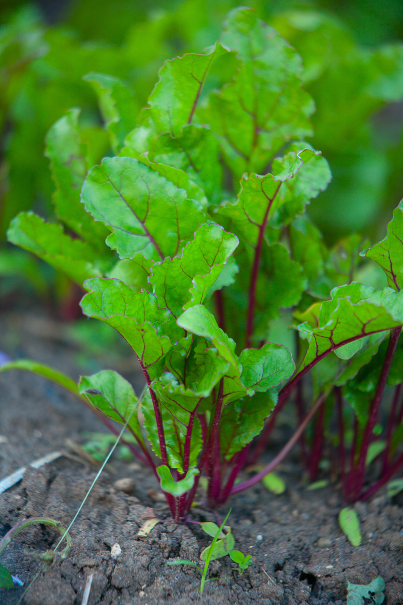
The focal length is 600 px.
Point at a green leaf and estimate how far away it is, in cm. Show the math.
Position in the image: (258, 95)
Edge pixels: (255, 13), (255, 170)
Apparent span = 170 - 13 = 157 px
Real span ≈ 8.7 cm
Depth = focal length · real span / apparent span = 600 · 8.7 / 157 = 33.2 cm
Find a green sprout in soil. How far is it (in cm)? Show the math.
Position in the image: (215, 550)
Edge pixels: (197, 569), (231, 532)
Apparent span = √((231 - 197)² + (569 - 532)²) = 50 px
Real span ≈ 2.4 cm
Depth = focal length · real span / apparent span = 600 · 2.4 / 50 = 28.8 cm
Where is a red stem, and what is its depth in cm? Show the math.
Position in the image: (257, 269)
Edge pixels: (246, 346), (278, 183)
Apparent span = √((278 - 246)² + (346 - 183)²) = 166 px
Real span ≈ 9.0 cm
Depth = focal length · real span / apparent span = 600 · 9.0 / 166 = 32.5 cm
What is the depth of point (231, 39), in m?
0.328
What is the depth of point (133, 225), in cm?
29.5
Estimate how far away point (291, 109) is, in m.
0.332
